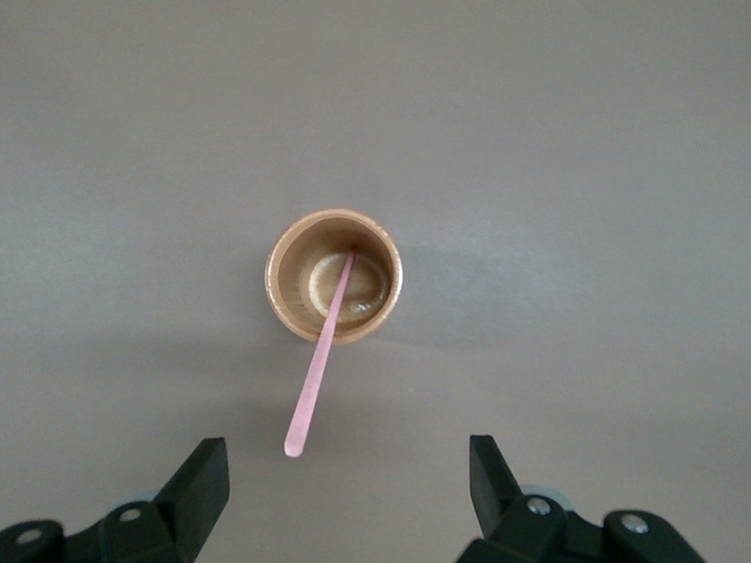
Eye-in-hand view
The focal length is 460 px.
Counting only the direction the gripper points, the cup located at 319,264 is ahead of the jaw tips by 22.7 centimeters.
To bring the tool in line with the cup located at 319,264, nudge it left.
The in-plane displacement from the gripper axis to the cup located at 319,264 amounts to 3.6 centimeters left and 5.0 centimeters up.
